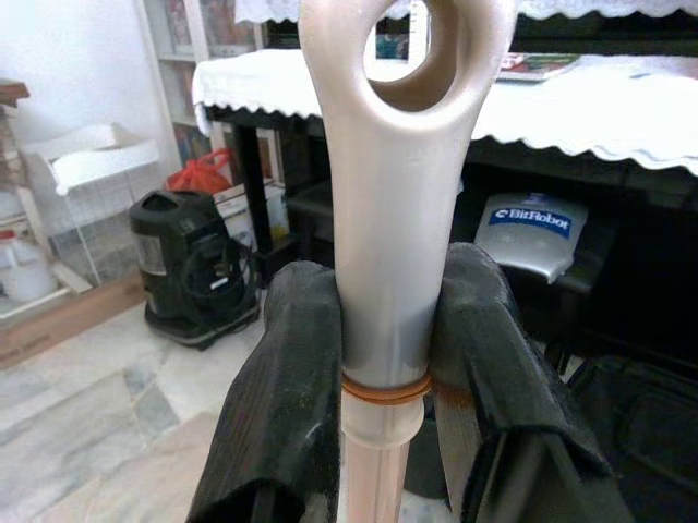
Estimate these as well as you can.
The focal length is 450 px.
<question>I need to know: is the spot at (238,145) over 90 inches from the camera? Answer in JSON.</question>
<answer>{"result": false}</answer>
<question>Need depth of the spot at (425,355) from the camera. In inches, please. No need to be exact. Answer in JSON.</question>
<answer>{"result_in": 4}</answer>
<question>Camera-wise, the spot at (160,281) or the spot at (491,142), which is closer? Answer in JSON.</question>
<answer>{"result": "spot at (491,142)"}</answer>
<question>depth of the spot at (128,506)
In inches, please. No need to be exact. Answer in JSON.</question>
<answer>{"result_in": 35}</answer>
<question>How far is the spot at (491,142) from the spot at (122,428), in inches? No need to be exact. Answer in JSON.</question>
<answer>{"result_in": 41}</answer>
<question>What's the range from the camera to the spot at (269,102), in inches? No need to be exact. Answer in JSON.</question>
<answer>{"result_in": 42}</answer>
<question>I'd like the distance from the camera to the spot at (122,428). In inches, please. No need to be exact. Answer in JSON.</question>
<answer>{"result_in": 42}</answer>
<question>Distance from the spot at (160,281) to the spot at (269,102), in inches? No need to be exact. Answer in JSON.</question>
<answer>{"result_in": 22}</answer>
